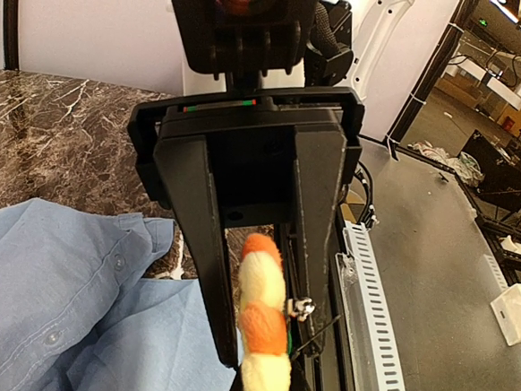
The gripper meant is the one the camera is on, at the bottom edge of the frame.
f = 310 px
(1) If I wanted my jaws lined up with the garment at (64, 275), how far would I slide sideways?
Options: left by 5.0 inches | right by 5.0 inches
Solution: left by 5.0 inches
(2) If we only count the gripper's forward direction, how far is the garment at (64, 275) from the fingertips?
Options: 0.8 inches | 1.9 inches | 3.0 inches | 1.2 inches
Solution: 3.0 inches
